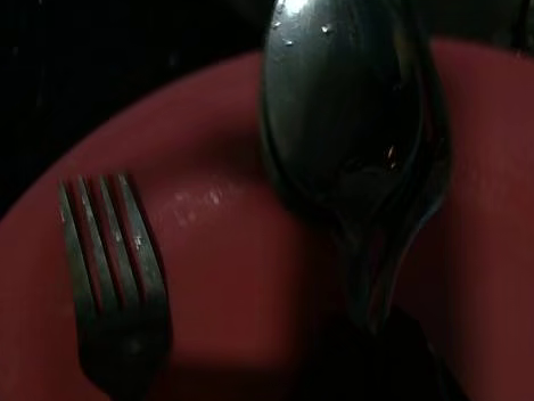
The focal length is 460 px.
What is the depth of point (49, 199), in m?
0.124
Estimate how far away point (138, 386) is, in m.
0.108
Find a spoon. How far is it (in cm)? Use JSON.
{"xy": [334, 99], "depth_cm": 9.6}
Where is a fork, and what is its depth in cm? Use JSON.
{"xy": [118, 288], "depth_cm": 11.4}
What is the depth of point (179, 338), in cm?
11.2
